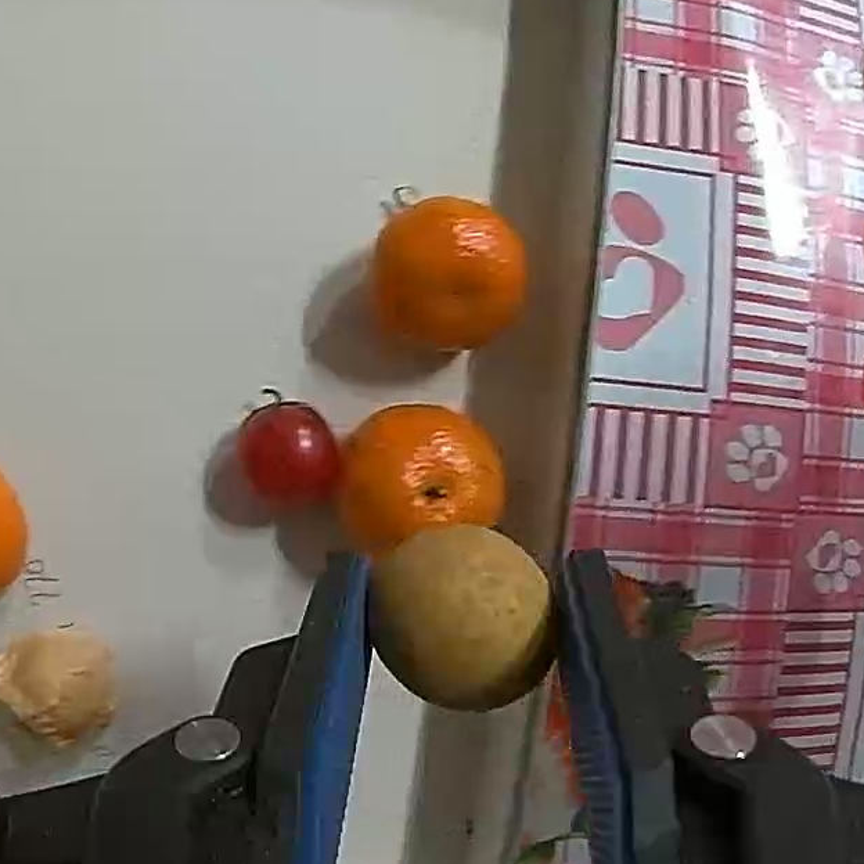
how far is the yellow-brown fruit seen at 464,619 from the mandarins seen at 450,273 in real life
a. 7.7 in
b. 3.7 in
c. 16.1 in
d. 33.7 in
b

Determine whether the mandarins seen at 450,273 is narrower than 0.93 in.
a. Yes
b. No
b

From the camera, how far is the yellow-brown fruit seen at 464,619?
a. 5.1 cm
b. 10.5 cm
b

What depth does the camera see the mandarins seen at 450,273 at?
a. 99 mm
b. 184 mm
b

